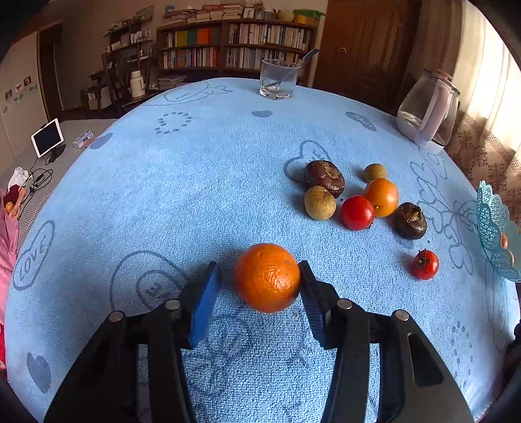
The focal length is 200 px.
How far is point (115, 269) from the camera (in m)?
0.11
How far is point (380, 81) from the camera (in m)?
1.33
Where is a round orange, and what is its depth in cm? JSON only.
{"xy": [266, 277], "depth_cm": 9.4}
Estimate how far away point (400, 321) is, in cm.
5.7
